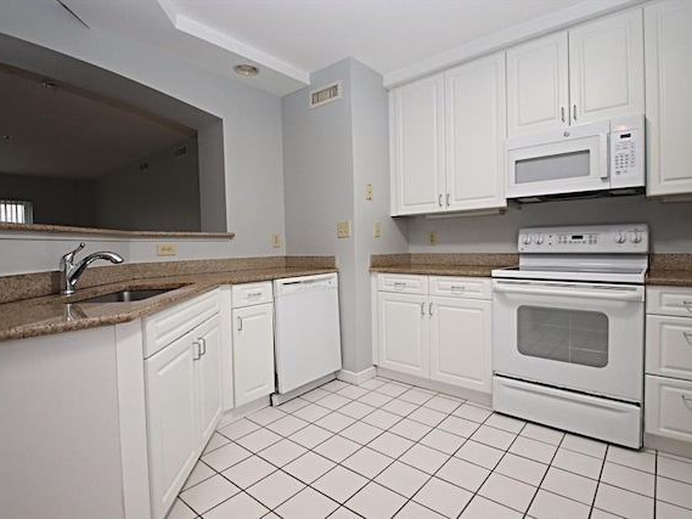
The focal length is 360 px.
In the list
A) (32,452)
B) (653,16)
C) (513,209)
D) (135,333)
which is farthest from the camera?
(513,209)

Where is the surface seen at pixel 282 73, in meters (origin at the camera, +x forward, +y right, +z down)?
(2.81, -0.48, -1.42)

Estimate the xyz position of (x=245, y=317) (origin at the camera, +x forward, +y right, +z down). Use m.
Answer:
(2.30, -0.63, 0.37)

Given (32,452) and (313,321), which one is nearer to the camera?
(32,452)

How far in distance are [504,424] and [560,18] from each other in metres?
2.47

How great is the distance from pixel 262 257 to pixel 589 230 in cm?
241

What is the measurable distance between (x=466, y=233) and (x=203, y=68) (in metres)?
2.40

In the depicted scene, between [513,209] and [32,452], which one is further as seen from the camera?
[513,209]

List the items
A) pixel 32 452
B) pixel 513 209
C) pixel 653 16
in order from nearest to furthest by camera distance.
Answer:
pixel 32 452 < pixel 653 16 < pixel 513 209

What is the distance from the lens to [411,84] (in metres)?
2.94

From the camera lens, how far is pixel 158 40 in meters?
2.34

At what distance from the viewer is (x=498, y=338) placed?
227cm

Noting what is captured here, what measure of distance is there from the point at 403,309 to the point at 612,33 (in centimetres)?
213

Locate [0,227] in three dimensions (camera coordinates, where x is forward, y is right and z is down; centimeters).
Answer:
(146, -135, -12)

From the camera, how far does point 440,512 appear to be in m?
1.45

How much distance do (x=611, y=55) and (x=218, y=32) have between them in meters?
2.40

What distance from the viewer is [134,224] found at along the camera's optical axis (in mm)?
6106

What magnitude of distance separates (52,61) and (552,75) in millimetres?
3001

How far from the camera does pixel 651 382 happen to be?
1796 mm

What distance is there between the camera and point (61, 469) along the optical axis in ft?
3.55

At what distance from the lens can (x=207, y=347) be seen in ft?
6.39

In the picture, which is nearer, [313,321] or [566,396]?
[566,396]

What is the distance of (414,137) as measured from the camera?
2.95m
